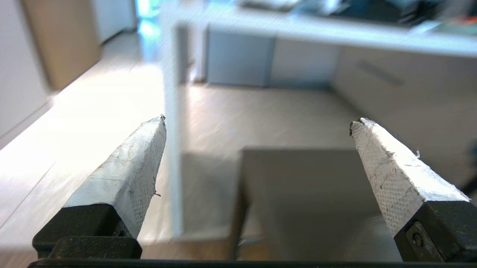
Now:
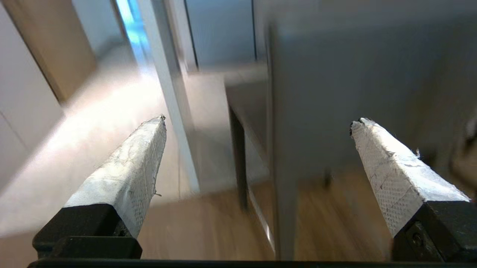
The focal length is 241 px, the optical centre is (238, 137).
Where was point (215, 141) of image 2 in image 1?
[210, 173]
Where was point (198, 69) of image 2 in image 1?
[205, 81]
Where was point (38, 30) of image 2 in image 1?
[45, 7]
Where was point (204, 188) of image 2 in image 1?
[187, 232]
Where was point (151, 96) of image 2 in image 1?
[151, 101]
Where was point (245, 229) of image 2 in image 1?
out of view
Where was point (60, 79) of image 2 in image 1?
[57, 62]
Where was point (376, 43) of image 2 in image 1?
out of view
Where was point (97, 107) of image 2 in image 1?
[90, 101]
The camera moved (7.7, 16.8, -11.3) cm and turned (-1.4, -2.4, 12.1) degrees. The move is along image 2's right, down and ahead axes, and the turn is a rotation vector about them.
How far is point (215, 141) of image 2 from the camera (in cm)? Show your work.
Match in image 1: (210, 173)
Lens distortion: small
Corrected for the turn = (210, 173) rotated by (1.4, 2.4, -12.1) degrees = (228, 171)
Disparity in y = 171 − 141 = 30 px
Pixels from centre = 171 − 137 = 34 px
Depth = (focal length × move down − pixels from centre × move ahead) / disparity = (241 × 16.8 − 34 × (-11.3)) / 30 = (4048.8 − (-384.2)) / 30 = 4433 / 30 = 147.8 cm
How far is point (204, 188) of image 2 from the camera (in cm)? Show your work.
Match in image 1: (187, 232)
Lens distortion: small
Corrected for the turn = (187, 232) rotated by (1.4, 2.4, -12.1) degrees = (218, 232)
Disparity in y = 232 − 188 = 44 px
Pixels from centre = 232 − 137 = 95 px
Depth = (focal length × move down − pixels from centre × move ahead) / disparity = (241 × 16.8 − 95 × (-11.3)) / 44 = (4048.8 − (-1073.5)) / 44 = 5122.3 / 44 = 116.4 cm
